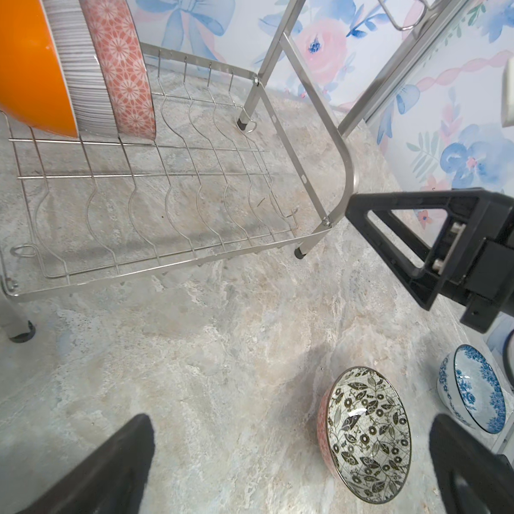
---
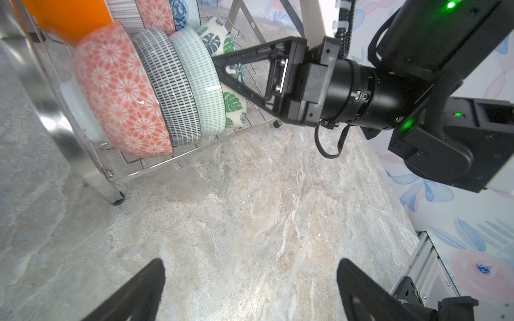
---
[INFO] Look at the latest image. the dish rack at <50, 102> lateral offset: 11.8cm to the left.
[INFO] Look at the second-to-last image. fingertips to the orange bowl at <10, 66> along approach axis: 17.2cm.
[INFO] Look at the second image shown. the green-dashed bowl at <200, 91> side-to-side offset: 4.6cm to the left.
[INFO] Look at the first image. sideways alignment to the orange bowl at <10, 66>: 19.1cm to the left.
